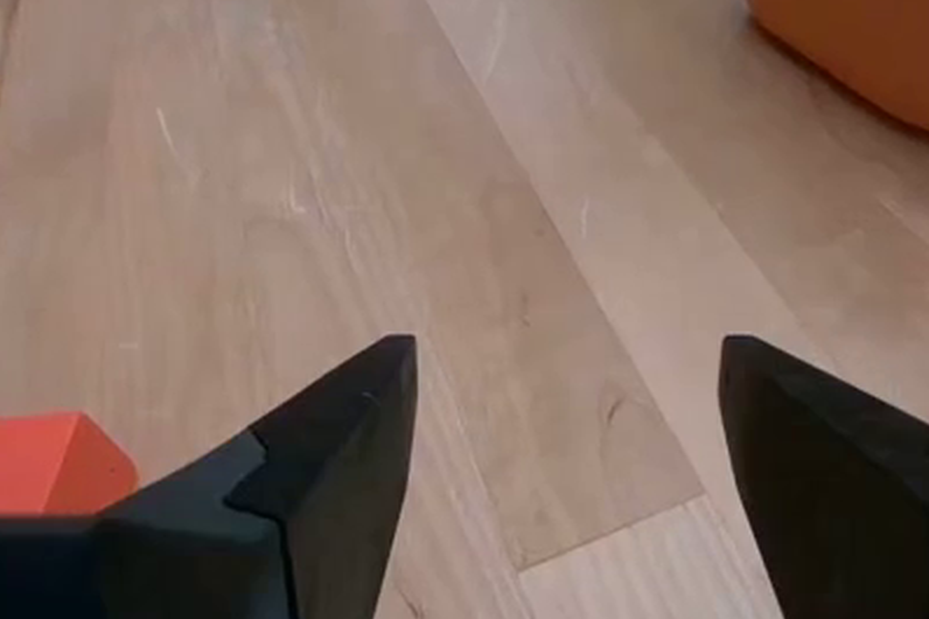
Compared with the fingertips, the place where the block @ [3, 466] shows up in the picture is lower.
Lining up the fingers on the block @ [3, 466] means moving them 4.7in left and 1.9in down.
